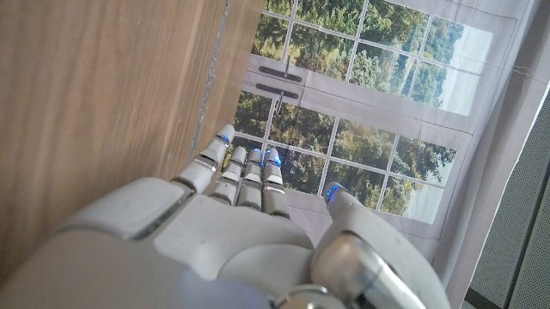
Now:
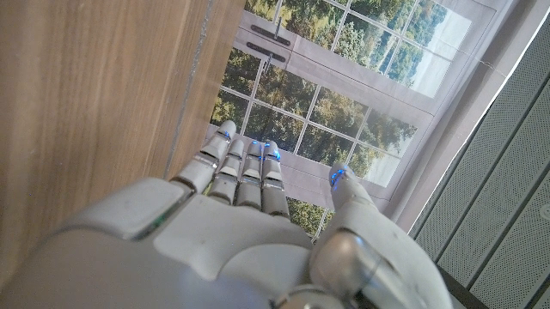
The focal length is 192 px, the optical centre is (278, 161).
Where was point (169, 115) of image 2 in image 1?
[172, 173]
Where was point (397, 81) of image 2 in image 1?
[423, 103]
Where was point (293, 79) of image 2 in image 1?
[308, 114]
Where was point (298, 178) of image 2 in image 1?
[326, 225]
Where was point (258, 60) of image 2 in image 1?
[269, 100]
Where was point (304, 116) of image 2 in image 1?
[325, 152]
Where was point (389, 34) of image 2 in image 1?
[406, 57]
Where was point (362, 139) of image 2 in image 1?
[394, 170]
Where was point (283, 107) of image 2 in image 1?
[300, 145]
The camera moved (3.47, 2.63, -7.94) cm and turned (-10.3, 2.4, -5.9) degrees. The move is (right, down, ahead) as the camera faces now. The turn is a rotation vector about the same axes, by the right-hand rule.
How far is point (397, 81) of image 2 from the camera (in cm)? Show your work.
Match in image 1: (423, 103)
Lens distortion: small, but non-square pixels can throw off triangulation
Depth ≈ 64.3 cm
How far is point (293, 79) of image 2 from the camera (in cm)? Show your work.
Match in image 1: (308, 114)
Lens distortion: small, but non-square pixels can throw off triangulation
Depth ≈ 61.7 cm
